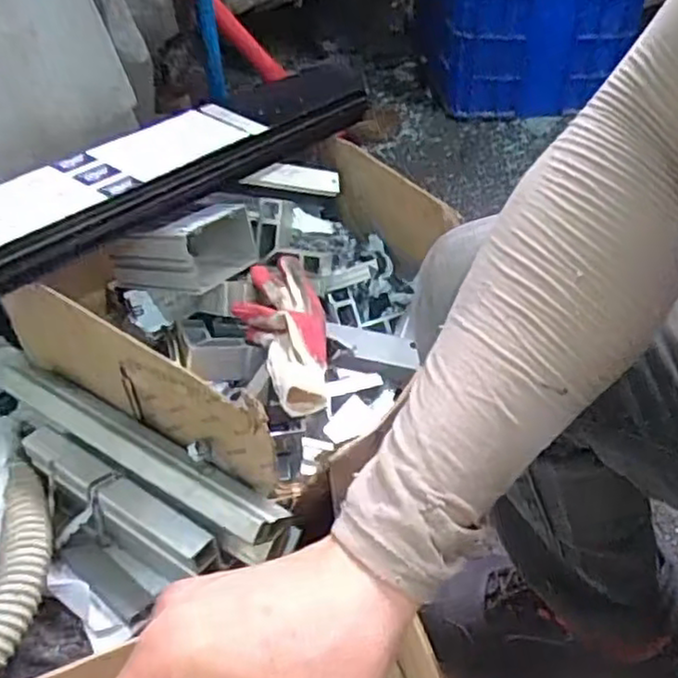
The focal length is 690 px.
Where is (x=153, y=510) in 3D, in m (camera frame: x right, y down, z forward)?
(-0.179, 0.172, 0.732)

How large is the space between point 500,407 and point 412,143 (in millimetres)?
1285

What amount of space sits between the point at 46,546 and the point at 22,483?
80 mm

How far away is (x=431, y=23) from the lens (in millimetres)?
1685

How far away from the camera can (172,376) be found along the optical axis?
0.69m

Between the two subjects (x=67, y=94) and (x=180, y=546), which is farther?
(x=67, y=94)

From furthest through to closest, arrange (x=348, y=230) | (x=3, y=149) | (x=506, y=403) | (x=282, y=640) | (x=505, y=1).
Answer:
(x=505, y=1) > (x=348, y=230) > (x=3, y=149) > (x=506, y=403) > (x=282, y=640)

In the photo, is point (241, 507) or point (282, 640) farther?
point (241, 507)

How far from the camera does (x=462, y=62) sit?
4.887 ft

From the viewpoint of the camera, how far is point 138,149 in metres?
0.88

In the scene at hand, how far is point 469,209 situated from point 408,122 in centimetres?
34.2

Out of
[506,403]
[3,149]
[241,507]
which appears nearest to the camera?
[506,403]

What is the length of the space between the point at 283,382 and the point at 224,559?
0.641 feet

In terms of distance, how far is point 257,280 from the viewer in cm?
88.0

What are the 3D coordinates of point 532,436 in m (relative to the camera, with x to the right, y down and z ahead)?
(0.085, 0.042, 0.290)

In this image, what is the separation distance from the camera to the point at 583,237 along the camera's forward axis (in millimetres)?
286

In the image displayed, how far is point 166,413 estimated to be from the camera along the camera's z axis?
0.77 meters

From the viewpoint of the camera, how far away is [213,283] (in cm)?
90.0

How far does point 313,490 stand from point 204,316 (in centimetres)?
35.8

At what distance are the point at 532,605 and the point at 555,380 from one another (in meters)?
0.42

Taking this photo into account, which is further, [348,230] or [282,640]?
[348,230]

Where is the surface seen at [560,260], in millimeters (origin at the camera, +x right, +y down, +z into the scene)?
(98, -34, 289)

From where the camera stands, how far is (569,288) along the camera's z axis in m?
0.28
